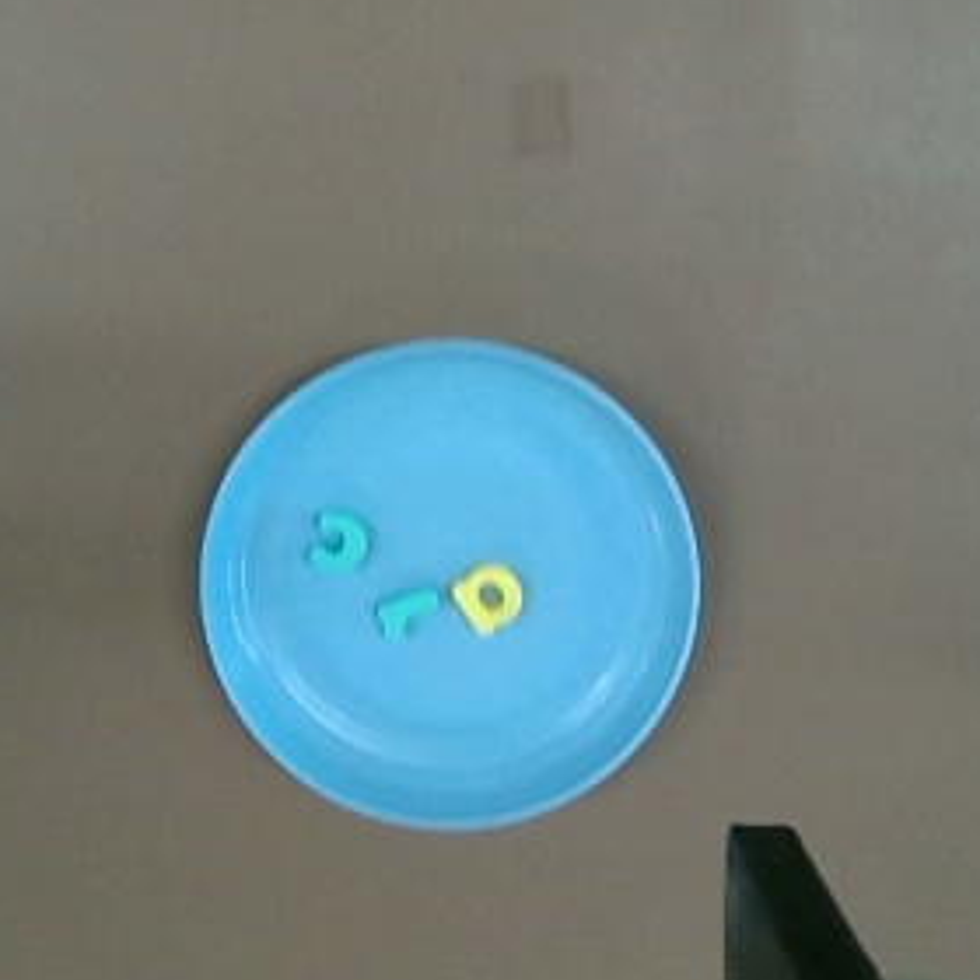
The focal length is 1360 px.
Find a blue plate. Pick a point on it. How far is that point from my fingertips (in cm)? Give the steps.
Where the fingertips would meet: at (335, 864), depth ~ 16.4 cm
Blue plate: at (453, 544), depth ~ 55.8 cm
Forward = object depth - fingertip depth = 55.8 - 16.4 = 39.4 cm
Right of the fingertips ~ 2.4 cm
Down from the fingertips ~ 1.7 cm
Distance = sqrt(forward**2 + right**2 + down**2) = sqrt(39.4**2 + 2.4**2 + 1.7**2) = 39.5 cm
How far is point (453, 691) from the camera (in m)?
0.563
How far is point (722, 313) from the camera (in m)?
0.545
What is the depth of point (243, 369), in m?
0.553
